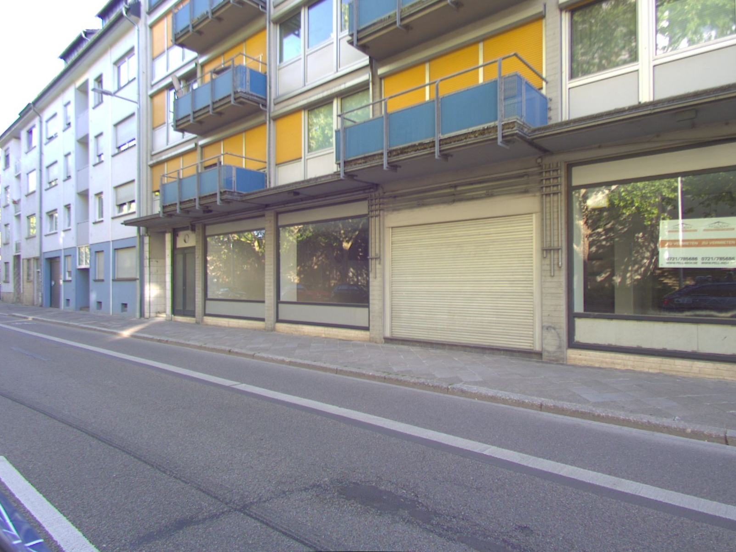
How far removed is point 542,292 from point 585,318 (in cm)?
81

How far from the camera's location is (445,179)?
9.35 m

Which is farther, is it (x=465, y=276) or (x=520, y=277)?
(x=465, y=276)

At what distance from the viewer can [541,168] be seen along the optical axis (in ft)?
26.9

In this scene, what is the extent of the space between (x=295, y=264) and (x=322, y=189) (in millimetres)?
3260

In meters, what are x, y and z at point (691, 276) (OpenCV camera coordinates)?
(12.75, 0.01, 18.29)

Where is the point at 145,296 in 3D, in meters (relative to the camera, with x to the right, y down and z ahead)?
(-9.04, 0.82, 18.49)

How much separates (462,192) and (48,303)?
29371 millimetres

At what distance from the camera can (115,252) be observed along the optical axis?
2087 cm

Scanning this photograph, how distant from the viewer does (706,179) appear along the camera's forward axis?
723 centimetres

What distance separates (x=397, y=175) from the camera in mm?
9637

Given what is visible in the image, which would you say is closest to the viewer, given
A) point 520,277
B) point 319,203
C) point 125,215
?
point 520,277

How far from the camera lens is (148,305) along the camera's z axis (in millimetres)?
18219

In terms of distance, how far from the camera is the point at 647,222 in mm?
12376

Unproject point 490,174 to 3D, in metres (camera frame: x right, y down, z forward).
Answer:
(2.34, -1.89, 8.80)

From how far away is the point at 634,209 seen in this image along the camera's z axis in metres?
11.8

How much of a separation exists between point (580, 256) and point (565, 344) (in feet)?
5.04

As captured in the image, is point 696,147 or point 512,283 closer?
point 696,147

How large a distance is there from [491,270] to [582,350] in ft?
6.89

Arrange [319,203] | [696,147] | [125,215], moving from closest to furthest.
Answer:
[696,147] < [319,203] < [125,215]

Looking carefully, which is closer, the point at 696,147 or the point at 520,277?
the point at 696,147

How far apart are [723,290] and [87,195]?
2986cm

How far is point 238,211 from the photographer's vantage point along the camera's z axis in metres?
14.2
